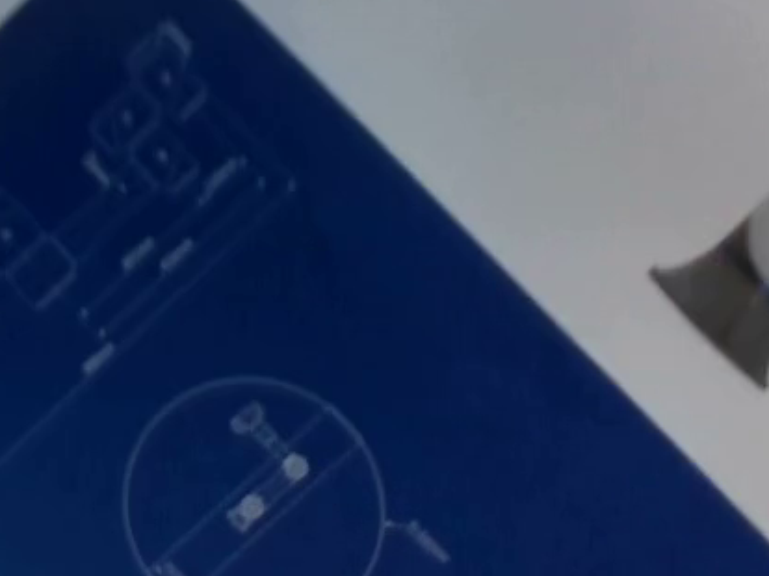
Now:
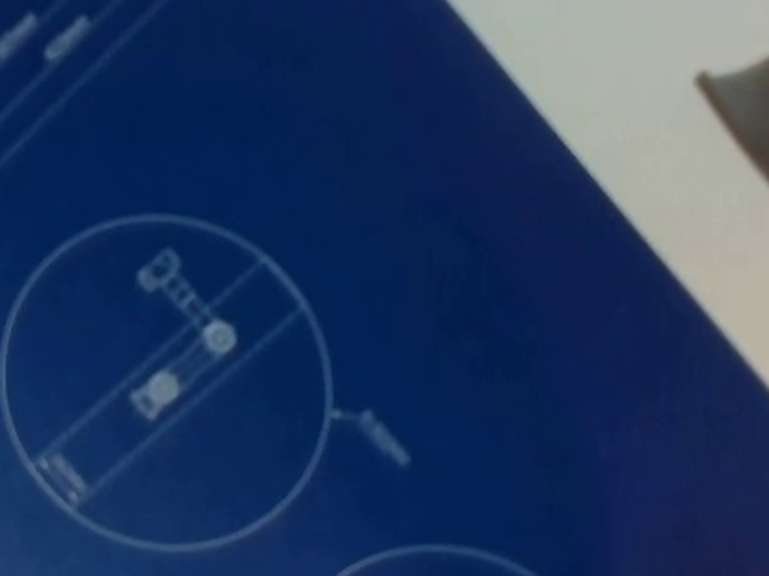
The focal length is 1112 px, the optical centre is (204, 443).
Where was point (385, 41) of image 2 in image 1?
[414, 247]
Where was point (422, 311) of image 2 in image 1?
[452, 444]
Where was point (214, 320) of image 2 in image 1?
[291, 454]
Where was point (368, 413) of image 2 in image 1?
[414, 522]
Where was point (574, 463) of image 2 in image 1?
[576, 559]
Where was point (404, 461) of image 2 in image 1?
[444, 559]
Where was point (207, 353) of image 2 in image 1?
[286, 480]
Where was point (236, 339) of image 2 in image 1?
[308, 468]
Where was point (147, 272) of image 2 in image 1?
[238, 419]
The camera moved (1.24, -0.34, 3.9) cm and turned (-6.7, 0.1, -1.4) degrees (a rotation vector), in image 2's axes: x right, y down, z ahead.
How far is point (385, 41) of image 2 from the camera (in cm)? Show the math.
In image 1: (414, 247)
Lens distortion: small
With the camera's turn undone = (414, 247) rotated by (6.7, -0.1, 1.4) degrees = (424, 115)
Disparity in y = 115 − 41 = 74 px
Pixels from centre = 115 − 443 = -328 px
Depth = (focal length × move down − pixels from centre × move ahead) ÷ disparity = (1112 × (-0.34) − (-328) × 3.9) ÷ 74 = (-378.08 − (-1279.2)) ÷ 74 = 901.12 ÷ 74 = 12.2 cm
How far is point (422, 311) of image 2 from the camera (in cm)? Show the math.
In image 1: (452, 444)
Lens distortion: small
With the camera's turn undone = (452, 444) rotated by (6.7, -0.1, 1.4) degrees = (453, 320)
Disparity in x = 453 − 422 = 31 px
Pixels from centre = 453 − 204 = 249 px
Depth = (focal length × move right − pixels from centre × move ahead) ÷ disparity = (1112 × 1.24 − 249 × 3.9) ÷ 31 = (1378.88 − 971.1) ÷ 31 = 407.78 ÷ 31 = 13.2 cm
